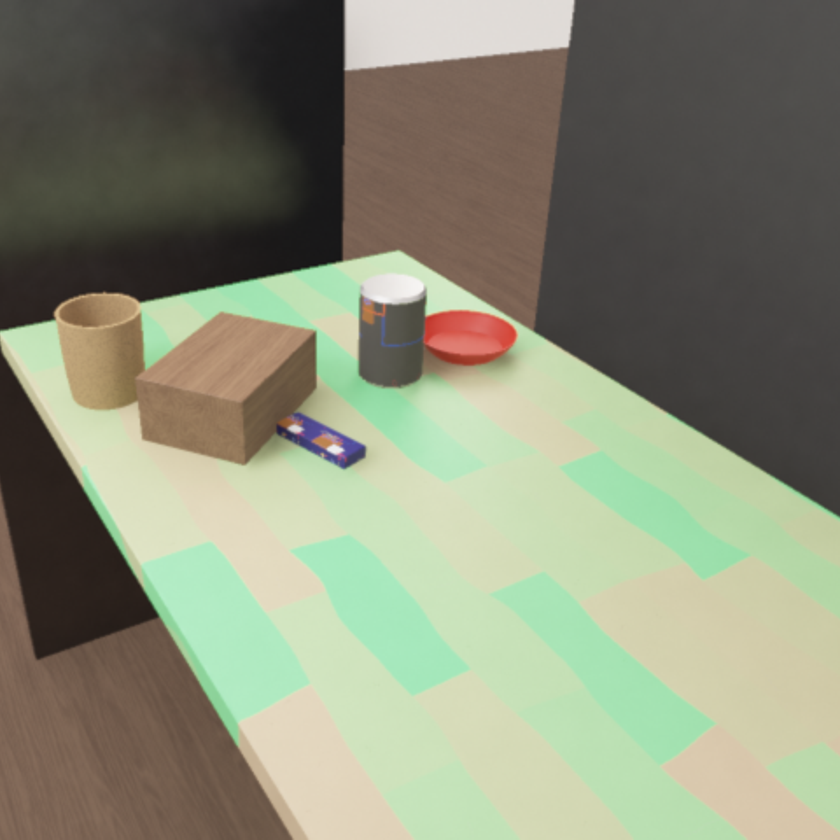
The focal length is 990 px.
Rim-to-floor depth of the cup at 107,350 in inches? 3.8 in.
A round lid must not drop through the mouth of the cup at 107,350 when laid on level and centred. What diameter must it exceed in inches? 3.2 in.
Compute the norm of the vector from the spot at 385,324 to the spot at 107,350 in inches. 11.5 in.
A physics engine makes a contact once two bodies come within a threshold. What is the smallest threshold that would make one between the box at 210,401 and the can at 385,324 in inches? 2.1 in.
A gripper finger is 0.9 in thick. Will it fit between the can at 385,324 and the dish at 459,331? No.
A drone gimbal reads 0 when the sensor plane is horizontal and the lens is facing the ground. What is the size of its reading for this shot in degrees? 59°.
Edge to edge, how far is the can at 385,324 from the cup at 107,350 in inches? 9.2 in.
